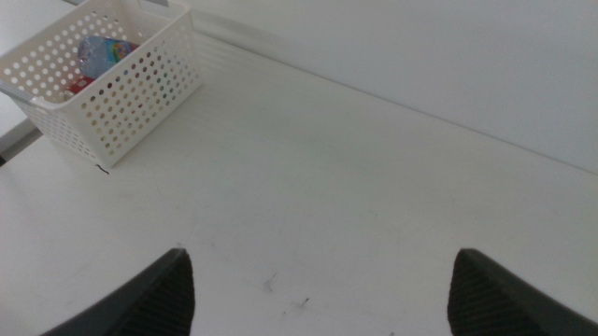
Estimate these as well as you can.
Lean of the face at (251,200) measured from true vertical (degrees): 90
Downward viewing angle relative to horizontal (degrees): 51
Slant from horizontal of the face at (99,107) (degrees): 82
